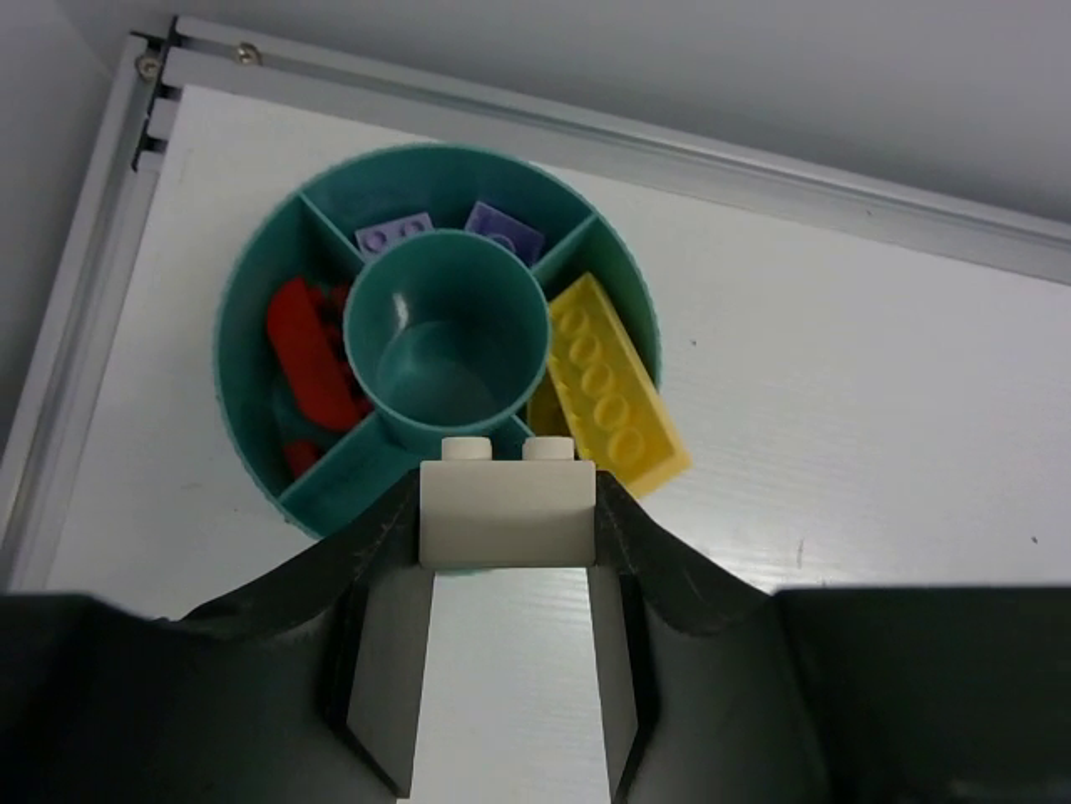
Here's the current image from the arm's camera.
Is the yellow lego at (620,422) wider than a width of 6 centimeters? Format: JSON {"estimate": false}
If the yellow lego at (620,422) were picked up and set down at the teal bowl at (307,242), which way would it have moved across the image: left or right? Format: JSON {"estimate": "left"}
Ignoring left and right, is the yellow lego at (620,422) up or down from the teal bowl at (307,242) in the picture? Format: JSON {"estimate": "down"}
